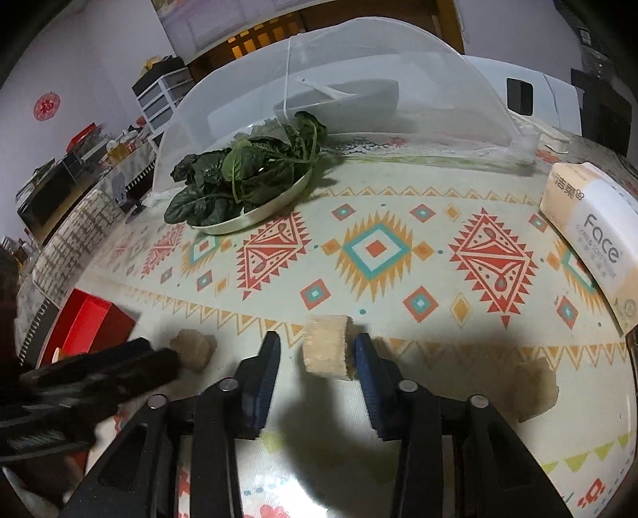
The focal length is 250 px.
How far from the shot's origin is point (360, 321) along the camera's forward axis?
0.146 metres

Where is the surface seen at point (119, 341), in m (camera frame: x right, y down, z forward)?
(-0.205, 0.070, 0.188)

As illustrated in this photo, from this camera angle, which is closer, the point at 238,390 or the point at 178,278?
the point at 238,390

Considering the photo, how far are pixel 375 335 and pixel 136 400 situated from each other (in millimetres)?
202

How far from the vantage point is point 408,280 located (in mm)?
154

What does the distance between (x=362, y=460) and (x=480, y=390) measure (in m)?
0.071

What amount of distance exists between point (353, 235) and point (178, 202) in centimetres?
18.9

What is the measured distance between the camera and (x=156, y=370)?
10.0cm

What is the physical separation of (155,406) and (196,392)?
95 millimetres

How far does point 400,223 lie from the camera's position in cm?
18.8

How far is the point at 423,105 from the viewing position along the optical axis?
22.6 centimetres

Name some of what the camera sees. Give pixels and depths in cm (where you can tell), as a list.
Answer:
- tissue pack [593,238]
- grey bowl [344,103]: 22.4 cm
- tray [91,318]

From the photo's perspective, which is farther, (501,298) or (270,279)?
(270,279)

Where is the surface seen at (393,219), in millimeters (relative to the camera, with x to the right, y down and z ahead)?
(65, -46, 194)

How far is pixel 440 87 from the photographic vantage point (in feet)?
0.671

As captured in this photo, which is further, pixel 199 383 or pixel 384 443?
pixel 199 383

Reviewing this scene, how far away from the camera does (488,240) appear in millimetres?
152

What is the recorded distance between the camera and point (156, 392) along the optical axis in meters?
0.149
